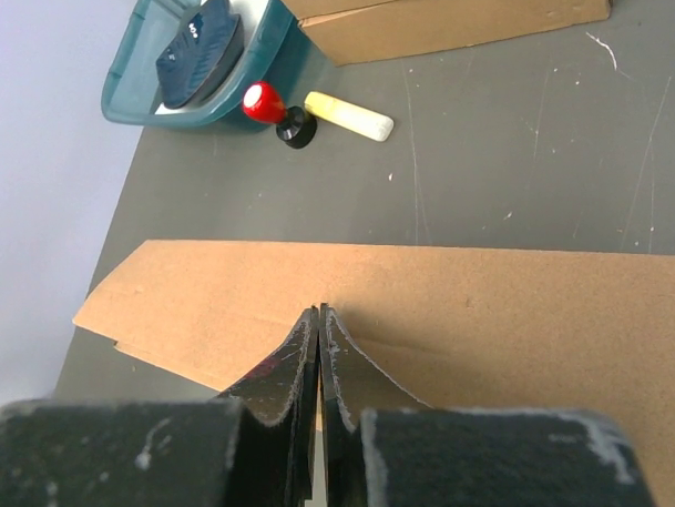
nearest to cam (pixel <54, 227>|pixel <226, 17>)	Pixel <226, 17>
pixel <3, 37> depth (from camera)	60 cm
camera range to pixel <226, 111>	44 cm
camera range to pixel <185, 124>	48 cm
pixel <13, 43> depth (from camera)	61 cm
pixel <185, 124> distance from pixel <461, 227>	32 cm
real distance pixel <226, 111> to pixel <54, 227>	43 cm
pixel <226, 17> to pixel <3, 37> straight line	35 cm
